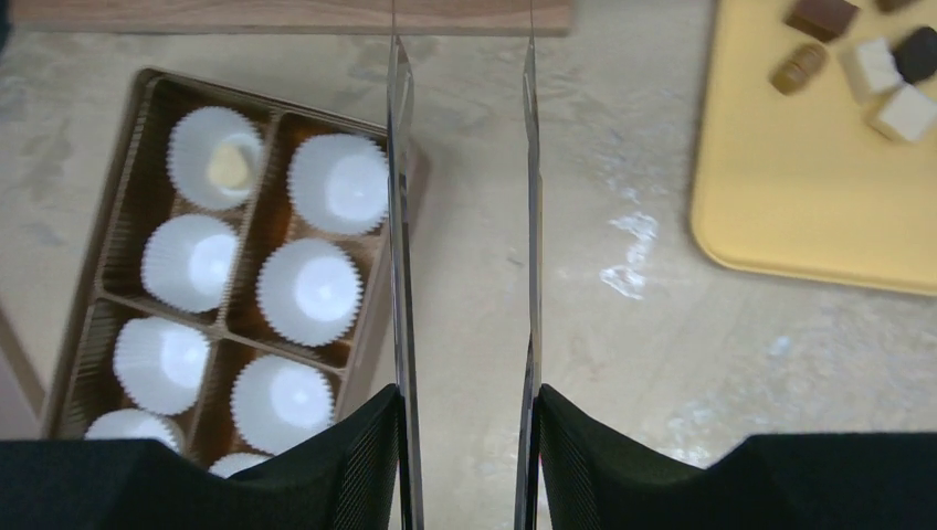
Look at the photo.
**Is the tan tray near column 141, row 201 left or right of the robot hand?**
left

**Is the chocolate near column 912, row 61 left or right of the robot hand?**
right

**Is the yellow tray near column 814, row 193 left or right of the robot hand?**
right

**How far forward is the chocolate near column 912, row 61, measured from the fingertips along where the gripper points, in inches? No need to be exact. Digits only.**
9

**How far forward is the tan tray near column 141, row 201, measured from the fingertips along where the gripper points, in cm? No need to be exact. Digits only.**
21

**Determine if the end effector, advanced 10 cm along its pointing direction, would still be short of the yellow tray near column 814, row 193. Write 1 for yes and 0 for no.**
1

